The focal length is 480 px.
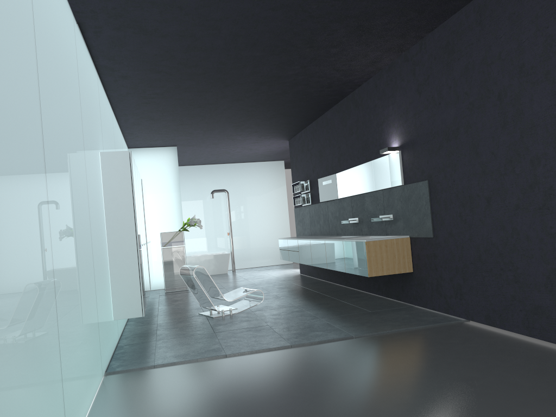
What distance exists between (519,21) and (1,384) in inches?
209

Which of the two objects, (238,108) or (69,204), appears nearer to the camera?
(69,204)

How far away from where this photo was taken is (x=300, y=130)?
12297 mm

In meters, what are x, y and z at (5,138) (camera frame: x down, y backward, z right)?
(-0.40, -2.40, -1.36)

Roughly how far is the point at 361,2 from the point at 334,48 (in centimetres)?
134

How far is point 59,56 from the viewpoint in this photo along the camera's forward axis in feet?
13.4

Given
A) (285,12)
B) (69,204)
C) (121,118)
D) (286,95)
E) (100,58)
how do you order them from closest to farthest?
1. (69,204)
2. (285,12)
3. (100,58)
4. (286,95)
5. (121,118)

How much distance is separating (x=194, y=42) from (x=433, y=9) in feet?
9.57

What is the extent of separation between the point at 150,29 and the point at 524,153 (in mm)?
4319

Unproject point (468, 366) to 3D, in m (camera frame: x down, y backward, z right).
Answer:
(1.34, -4.37, 1.73)

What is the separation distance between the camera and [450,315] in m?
6.52

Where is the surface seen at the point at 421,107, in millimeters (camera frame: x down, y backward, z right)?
(-1569, -6756, 2016)

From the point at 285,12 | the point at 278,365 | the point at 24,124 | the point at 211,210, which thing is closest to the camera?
the point at 24,124

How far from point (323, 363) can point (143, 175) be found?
362 inches

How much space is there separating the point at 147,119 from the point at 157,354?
556 cm

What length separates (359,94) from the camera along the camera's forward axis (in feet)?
28.7

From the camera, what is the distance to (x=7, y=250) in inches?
90.3

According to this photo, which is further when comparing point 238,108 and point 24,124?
point 238,108

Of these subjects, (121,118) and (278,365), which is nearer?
(278,365)

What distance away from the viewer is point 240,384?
442 cm

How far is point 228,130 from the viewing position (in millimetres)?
11473

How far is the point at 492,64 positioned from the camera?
5.30 m

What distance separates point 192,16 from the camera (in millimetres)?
5300
